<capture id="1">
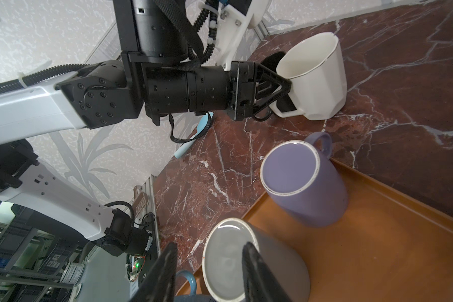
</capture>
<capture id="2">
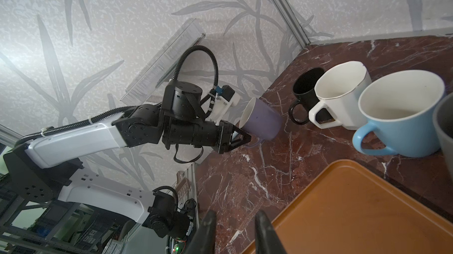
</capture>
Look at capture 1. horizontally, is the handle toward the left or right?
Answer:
right
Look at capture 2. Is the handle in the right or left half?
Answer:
right
